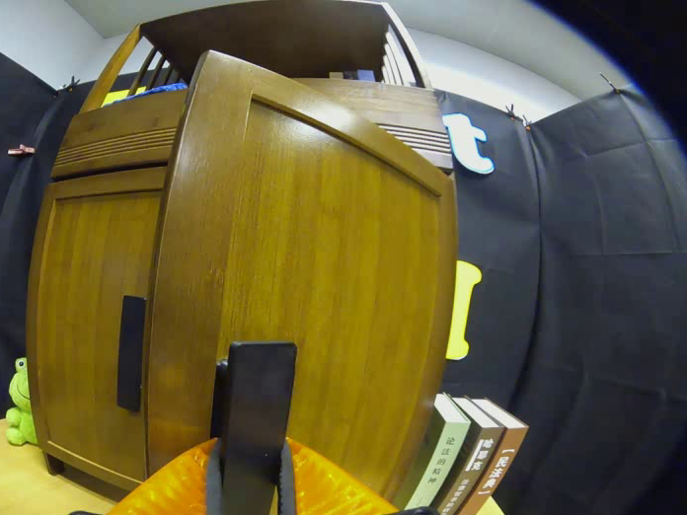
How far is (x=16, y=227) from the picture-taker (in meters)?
0.63

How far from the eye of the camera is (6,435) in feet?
0.90

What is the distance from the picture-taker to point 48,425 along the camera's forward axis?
26.0 centimetres

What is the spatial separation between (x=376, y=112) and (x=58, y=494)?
0.83m

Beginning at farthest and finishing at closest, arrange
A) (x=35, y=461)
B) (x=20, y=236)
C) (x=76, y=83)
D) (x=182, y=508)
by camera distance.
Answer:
(x=76, y=83), (x=20, y=236), (x=35, y=461), (x=182, y=508)

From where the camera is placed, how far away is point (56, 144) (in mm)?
719

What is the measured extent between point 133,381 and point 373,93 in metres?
0.49

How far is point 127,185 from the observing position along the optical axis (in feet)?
1.07

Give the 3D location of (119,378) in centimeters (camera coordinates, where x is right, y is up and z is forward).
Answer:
(-24.0, -14.9, 25.9)

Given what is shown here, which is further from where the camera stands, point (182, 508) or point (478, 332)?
point (478, 332)

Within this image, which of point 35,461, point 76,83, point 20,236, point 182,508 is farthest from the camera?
point 76,83

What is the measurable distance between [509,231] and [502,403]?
2.093ft

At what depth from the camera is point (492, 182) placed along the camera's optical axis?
3.275 feet

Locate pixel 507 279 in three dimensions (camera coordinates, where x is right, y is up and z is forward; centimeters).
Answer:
(55.3, -5.8, 95.0)

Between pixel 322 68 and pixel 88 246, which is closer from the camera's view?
pixel 88 246

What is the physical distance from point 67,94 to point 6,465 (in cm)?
147.7

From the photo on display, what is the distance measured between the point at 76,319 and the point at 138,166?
0.819 ft

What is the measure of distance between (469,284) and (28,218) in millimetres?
1471

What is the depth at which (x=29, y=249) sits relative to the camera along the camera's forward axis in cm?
66.3

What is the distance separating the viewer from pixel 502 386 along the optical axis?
2.966ft

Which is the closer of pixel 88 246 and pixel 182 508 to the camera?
pixel 182 508

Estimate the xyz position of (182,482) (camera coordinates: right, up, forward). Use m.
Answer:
(-0.049, -0.088, 0.072)

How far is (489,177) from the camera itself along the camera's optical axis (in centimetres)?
100.0
